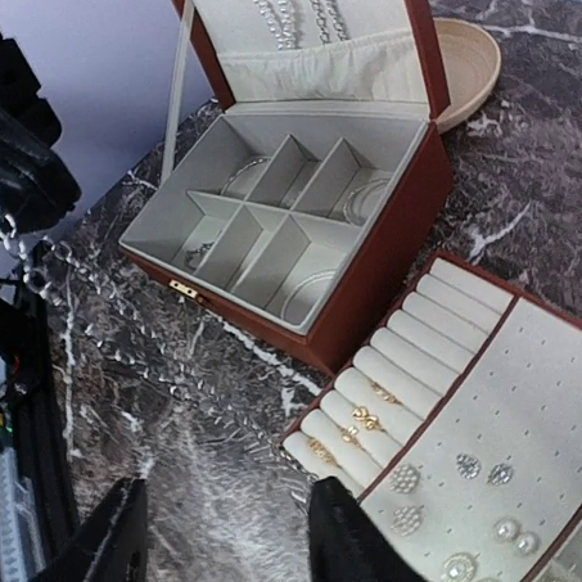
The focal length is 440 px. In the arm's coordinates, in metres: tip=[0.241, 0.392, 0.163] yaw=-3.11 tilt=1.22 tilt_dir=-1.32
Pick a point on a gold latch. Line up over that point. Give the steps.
Gold latch: pixel (177, 285)
Spot straight below the gripper: (384, 537)
Error right in the image ≈ -0.104 m
Error up in the image ≈ 0.178 m
Image right, in the arm's axes = (cos(yaw), sin(yaw)) = (cos(-3.11), sin(-3.11)) = (-1.000, -0.032)
Image up, in the arm's axes = (-sin(yaw), cos(yaw)) = (0.032, -1.000)
Move = error right * image right + error up * image up = -0.104 * (-1.000, -0.032) + 0.178 * (0.032, -1.000) = (0.110, -0.175) m
New position = tip + move = (0.241, 0.392) + (0.110, -0.175) = (0.351, 0.217) m
Distance to move = sqrt(0.110^2 + (-0.175)^2) = 0.207 m
Lined up to begin with (within 0.02 m)? 0.207 >= 0.02, so no
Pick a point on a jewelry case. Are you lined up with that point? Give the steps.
Jewelry case: pixel (292, 221)
Spot straight below the gripper: (384, 537)
Error right in the image ≈ -0.019 m
Error up in the image ≈ 0.217 m
Image right, in the arm's axes = (cos(yaw), sin(yaw)) = (cos(-3.11), sin(-3.11)) = (-1.000, -0.032)
Image up, in the arm's axes = (-sin(yaw), cos(yaw)) = (0.032, -1.000)
Move = error right * image right + error up * image up = -0.019 * (-1.000, -0.032) + 0.217 * (0.032, -1.000) = (0.026, -0.216) m
New position = tip + move = (0.241, 0.392) + (0.026, -0.216) = (0.267, 0.176) m
Distance to move = sqrt(0.026^2 + (-0.216)^2) = 0.218 m
Lined up (within 0.02 m)? 0.218 >= 0.02, so no
